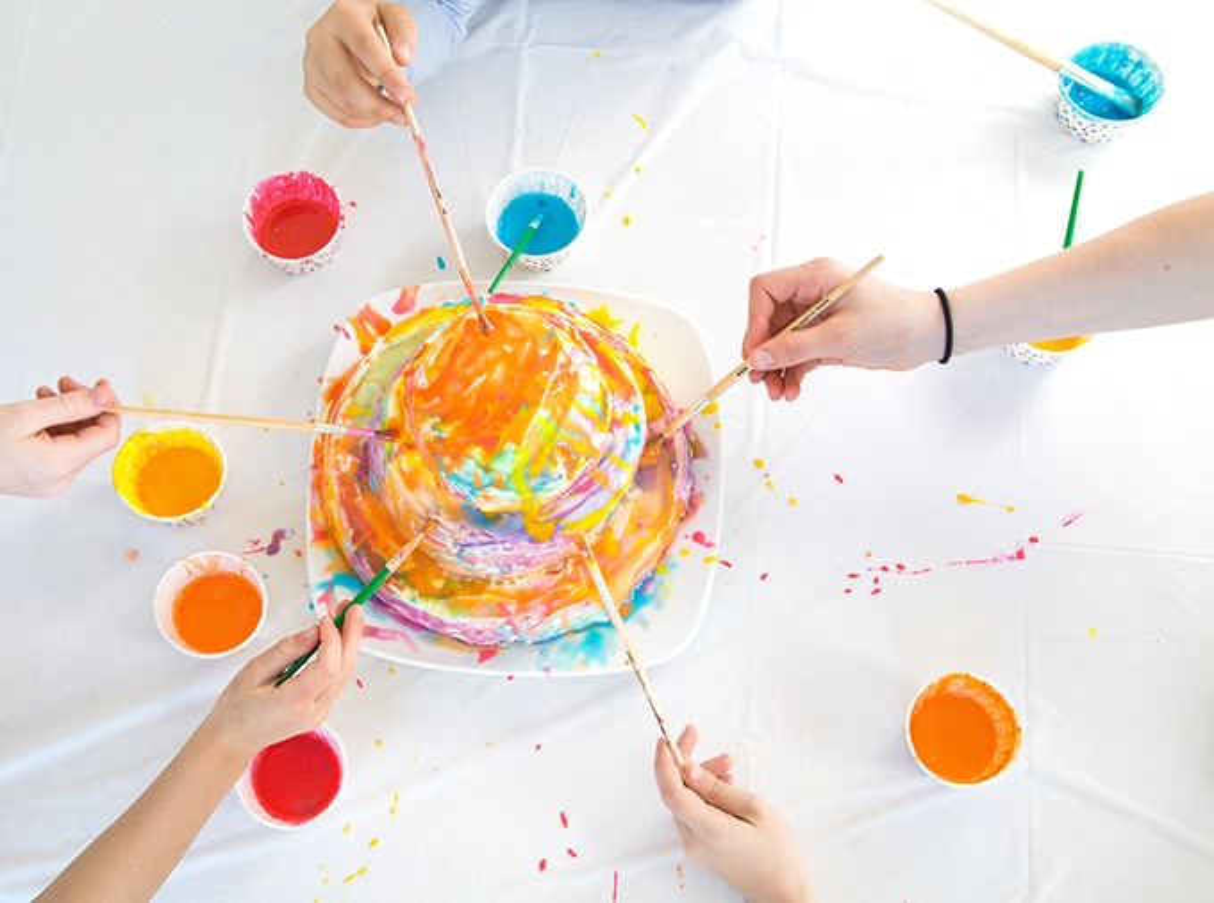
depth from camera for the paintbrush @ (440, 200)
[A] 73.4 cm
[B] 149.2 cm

A

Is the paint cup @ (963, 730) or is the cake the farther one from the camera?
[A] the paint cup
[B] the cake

A

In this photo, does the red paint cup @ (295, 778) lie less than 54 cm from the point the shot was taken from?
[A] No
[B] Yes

A

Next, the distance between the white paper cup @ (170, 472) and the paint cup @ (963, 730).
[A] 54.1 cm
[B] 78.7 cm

A

